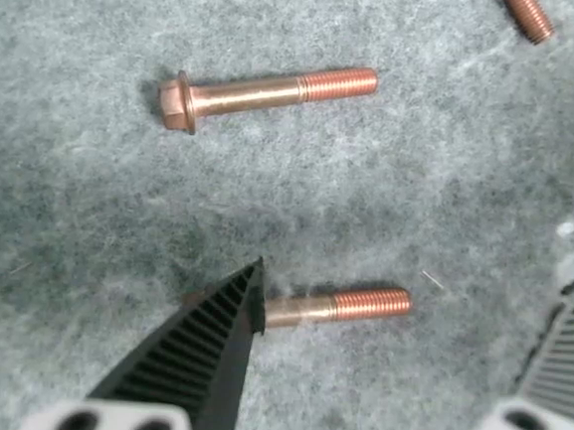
Question: In terms of depth, which comes first from the camera: pixel <528, 210> or pixel <110, 344>?
Answer: pixel <110, 344>

Question: Say the depth of pixel <467, 405>. Round it.
Answer: about 15 cm

Question: What's the distance to the bolt at <336, 305> from the camera position? Round it.
Answer: about 15 cm

Question: how far apart the bolt at <336, 305> and the carpet at <94, 225>
Round it.
Answer: about 8 cm

Question: Camera-to-carpet at <94, 225> range? Round it.
Answer: about 14 cm

Question: Tell me the distance between the camera and pixel <369, 387>. Round it.
Answer: about 15 cm

Question: depth from camera for pixel <354, 59>
Round it.
Answer: about 16 cm

Question: How far from the camera would you say pixel <399, 104> is? Round it.
Answer: about 16 cm

